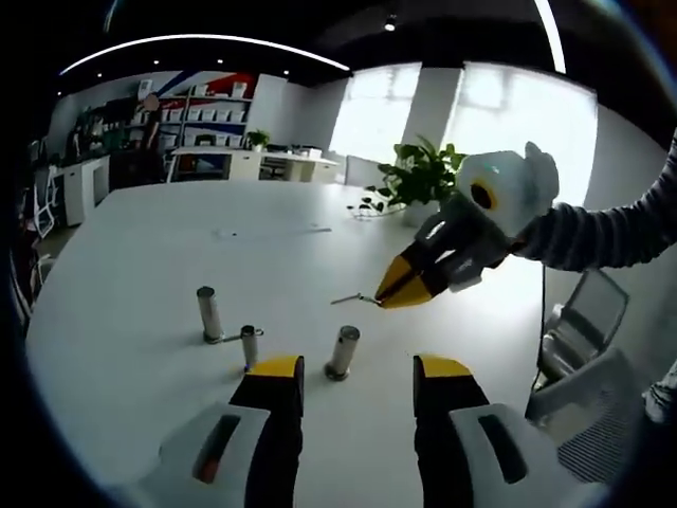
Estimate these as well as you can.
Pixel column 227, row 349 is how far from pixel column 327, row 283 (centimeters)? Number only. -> 20.0
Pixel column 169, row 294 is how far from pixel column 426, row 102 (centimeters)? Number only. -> 316.7
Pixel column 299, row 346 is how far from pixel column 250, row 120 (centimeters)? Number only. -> 545.4
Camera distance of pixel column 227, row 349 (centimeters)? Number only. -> 20.1
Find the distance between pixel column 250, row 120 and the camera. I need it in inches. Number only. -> 156.4
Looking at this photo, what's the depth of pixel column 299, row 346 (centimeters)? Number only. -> 23.9
